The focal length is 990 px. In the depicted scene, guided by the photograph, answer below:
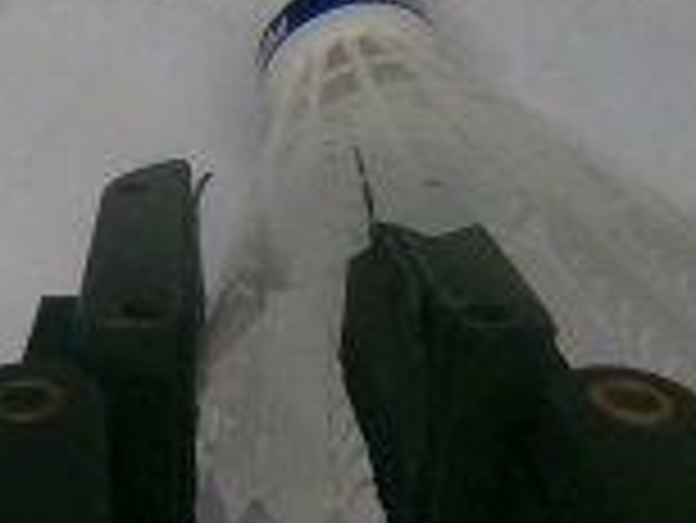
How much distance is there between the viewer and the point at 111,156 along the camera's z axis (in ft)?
0.519

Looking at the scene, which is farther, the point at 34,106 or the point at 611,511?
the point at 34,106

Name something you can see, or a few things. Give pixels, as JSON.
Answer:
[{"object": "shuttlecock", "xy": [370, 111]}]

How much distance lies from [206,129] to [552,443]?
0.099 m

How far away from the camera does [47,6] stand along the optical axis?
165mm

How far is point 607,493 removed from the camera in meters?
0.067

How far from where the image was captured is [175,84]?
16.1 centimetres

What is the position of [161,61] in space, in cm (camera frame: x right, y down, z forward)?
(-3.1, -3.4, 16.2)

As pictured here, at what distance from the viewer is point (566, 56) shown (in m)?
0.161

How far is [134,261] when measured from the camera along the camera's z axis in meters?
0.085

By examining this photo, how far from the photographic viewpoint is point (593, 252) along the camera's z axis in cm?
13.5

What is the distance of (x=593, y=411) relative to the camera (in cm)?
7.5

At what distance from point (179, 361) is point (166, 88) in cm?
9.3

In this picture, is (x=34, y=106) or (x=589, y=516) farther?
(x=34, y=106)

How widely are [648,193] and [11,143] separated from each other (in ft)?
0.328

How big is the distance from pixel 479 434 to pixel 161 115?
98mm

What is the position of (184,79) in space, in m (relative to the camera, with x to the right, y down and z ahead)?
(-0.027, -0.030, 0.161)
